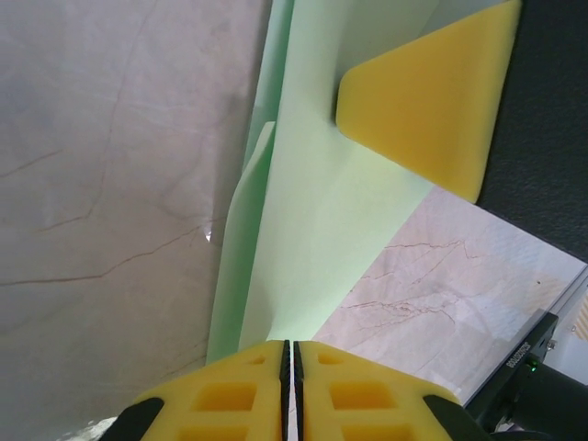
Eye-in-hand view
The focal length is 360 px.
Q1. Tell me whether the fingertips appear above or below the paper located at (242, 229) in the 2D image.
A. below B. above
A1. A

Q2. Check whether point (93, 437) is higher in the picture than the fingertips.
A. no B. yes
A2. A

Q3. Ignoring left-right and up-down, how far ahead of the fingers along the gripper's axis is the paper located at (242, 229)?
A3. 0.008 m

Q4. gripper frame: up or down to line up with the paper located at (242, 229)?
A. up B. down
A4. A

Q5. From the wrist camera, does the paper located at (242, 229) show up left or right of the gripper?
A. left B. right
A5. A

